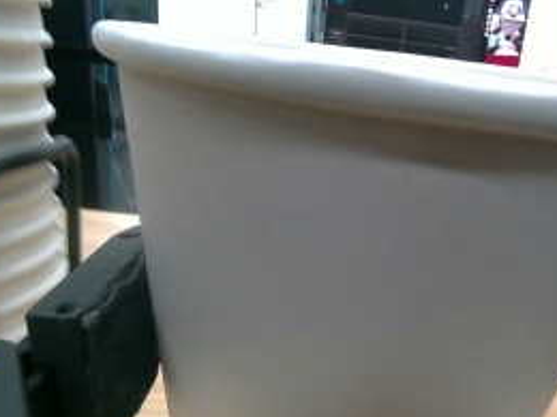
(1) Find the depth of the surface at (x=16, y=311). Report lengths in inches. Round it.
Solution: 7
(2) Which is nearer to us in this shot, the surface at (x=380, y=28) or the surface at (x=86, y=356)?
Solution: surface at (x=86, y=356)
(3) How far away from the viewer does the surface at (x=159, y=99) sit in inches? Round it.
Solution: 2
